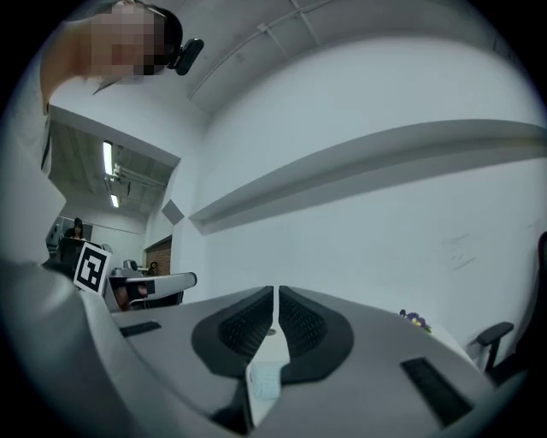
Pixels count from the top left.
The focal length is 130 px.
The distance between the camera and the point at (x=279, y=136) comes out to 58.9 cm.
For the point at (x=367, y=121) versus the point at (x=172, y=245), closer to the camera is the point at (x=367, y=121).
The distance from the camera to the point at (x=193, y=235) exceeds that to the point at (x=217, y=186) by 23.6 cm.
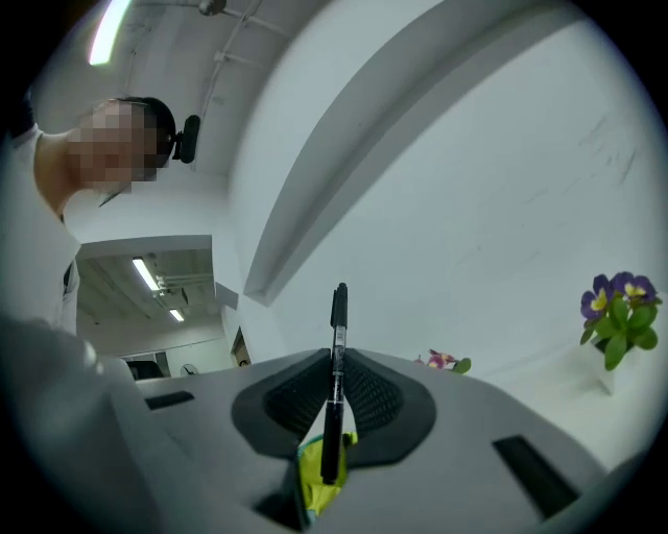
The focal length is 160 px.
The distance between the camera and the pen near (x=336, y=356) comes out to 10.9 cm.
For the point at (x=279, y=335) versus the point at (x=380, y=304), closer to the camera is the point at (x=380, y=304).
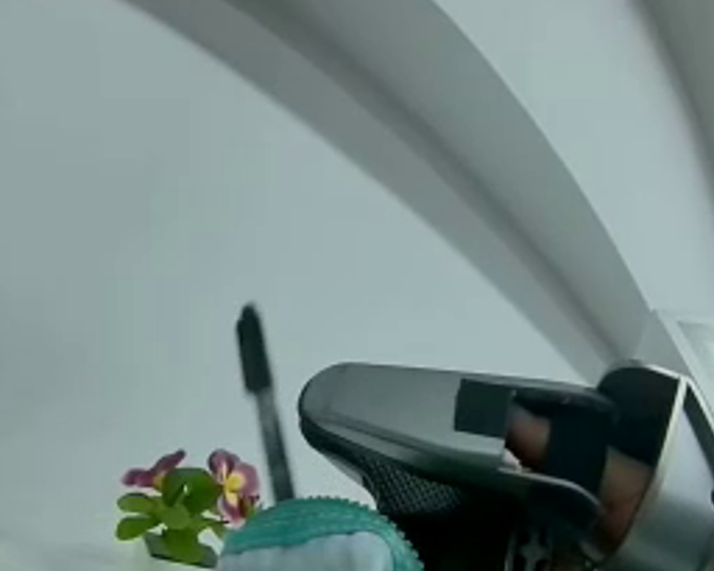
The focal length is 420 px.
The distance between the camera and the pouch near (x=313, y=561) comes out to 9.5 cm.
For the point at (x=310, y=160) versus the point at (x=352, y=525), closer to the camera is the point at (x=352, y=525).
